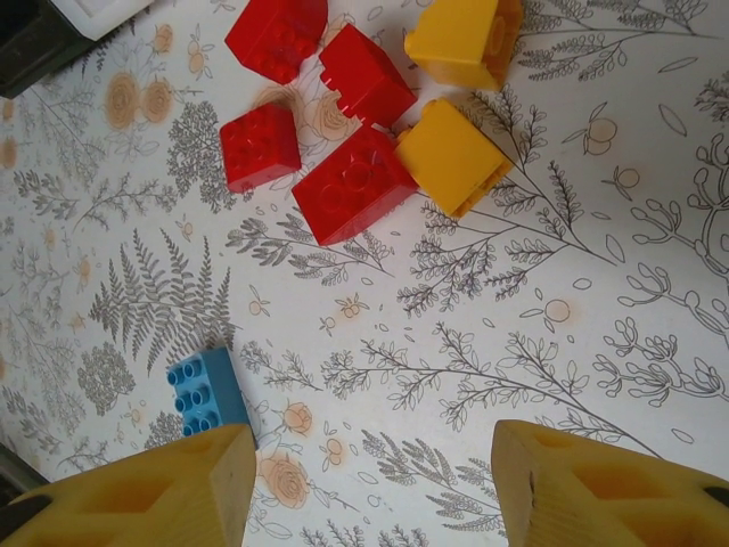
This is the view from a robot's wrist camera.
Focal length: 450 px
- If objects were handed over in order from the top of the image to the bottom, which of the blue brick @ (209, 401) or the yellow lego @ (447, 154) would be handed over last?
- The blue brick.
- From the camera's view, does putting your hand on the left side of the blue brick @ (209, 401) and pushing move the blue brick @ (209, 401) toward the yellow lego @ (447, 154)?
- Yes.
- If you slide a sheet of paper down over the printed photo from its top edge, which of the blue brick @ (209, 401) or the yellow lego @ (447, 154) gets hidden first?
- The yellow lego.
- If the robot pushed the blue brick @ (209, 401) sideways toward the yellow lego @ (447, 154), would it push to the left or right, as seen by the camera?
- Right.
